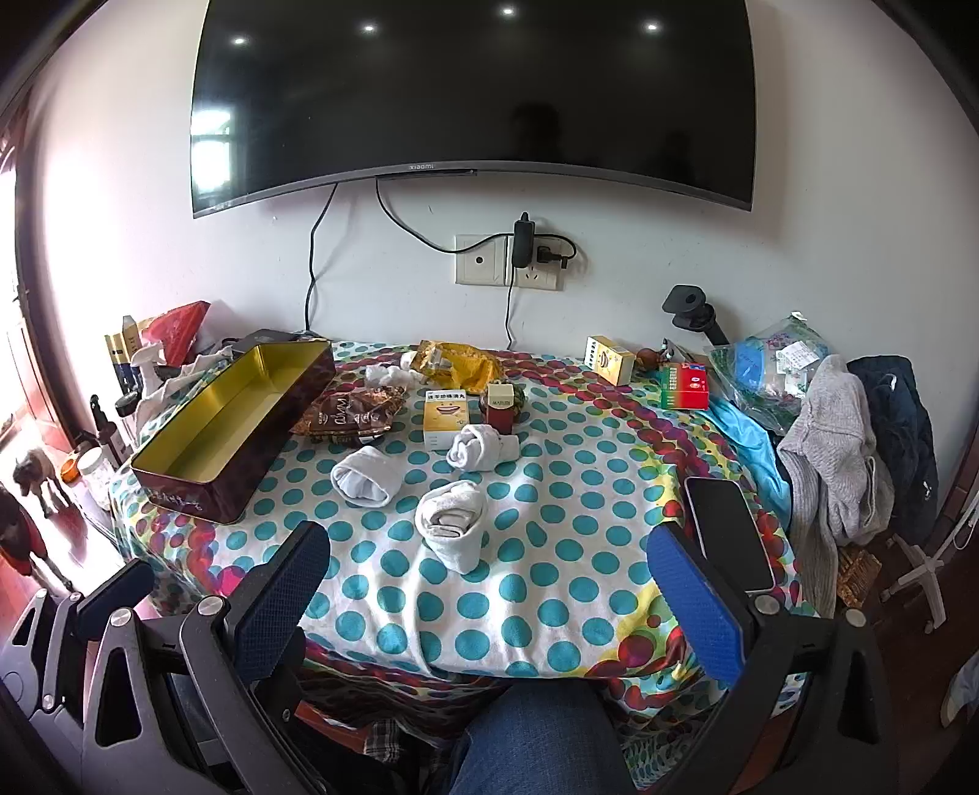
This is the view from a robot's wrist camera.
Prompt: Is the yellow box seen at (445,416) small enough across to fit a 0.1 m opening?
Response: Yes.

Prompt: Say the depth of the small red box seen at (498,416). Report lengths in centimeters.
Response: 41.5

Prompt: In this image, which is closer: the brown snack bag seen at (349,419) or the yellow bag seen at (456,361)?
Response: brown snack bag

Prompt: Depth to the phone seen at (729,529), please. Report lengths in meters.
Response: 0.298

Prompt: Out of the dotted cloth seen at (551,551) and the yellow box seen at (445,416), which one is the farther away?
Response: yellow box

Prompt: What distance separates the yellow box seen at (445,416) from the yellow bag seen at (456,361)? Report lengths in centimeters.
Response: 12.8

